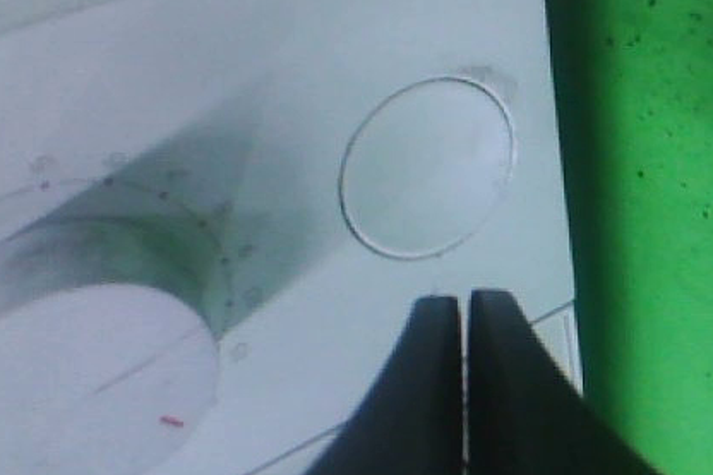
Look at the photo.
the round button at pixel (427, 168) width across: 0.035 metres
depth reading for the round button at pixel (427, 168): 0.152 metres
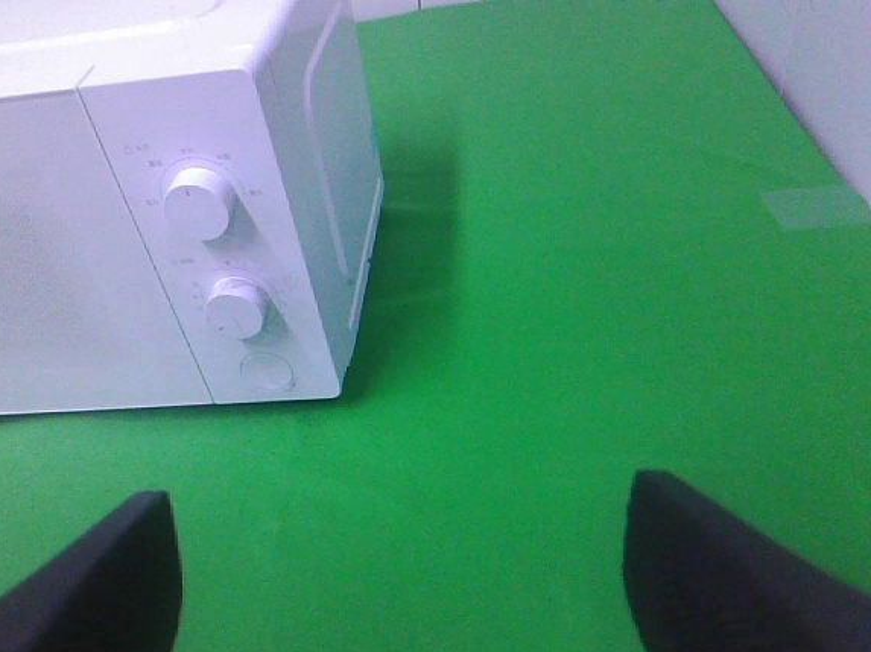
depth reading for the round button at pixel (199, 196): 0.407 metres
